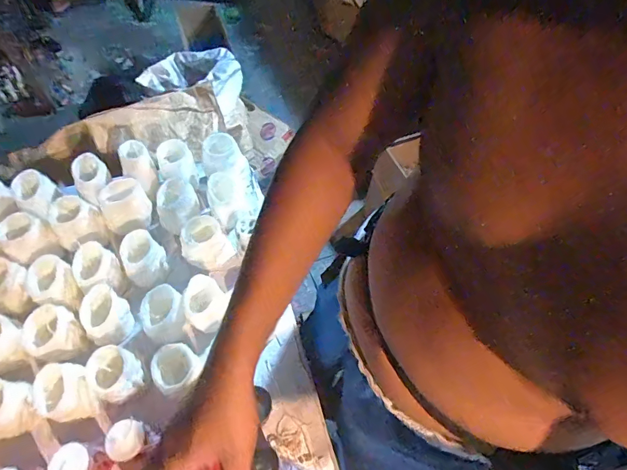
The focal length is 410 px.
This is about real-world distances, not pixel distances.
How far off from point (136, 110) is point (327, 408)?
32.73 inches

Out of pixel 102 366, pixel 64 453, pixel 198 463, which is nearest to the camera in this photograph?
pixel 198 463

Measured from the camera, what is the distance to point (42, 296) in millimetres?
633

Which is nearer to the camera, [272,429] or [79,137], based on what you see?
[272,429]

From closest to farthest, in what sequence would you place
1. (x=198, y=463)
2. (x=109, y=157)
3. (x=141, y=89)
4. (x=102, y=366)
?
(x=198, y=463) → (x=102, y=366) → (x=109, y=157) → (x=141, y=89)

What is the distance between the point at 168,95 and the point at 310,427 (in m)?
0.865

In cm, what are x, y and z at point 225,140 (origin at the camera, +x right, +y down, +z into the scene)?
(-17.4, -18.8, 81.1)

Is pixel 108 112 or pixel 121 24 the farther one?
pixel 121 24

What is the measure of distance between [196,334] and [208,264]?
5.01 inches

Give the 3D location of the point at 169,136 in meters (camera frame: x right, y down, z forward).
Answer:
(-0.353, -0.242, 1.003)

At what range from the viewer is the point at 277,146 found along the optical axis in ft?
4.462

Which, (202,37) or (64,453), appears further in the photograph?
(202,37)

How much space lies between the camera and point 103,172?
745mm

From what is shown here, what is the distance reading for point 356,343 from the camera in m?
0.489

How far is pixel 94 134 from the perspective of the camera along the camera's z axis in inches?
39.66

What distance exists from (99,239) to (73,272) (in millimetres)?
94

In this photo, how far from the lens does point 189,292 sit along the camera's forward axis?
0.657 meters

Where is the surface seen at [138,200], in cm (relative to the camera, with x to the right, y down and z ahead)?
(-31.8, -6.3, 74.2)

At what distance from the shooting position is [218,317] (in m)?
0.678

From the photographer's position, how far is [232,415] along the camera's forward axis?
1.246ft

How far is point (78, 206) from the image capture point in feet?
2.383

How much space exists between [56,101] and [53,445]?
5.925ft

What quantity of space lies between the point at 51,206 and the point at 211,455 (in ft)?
1.812
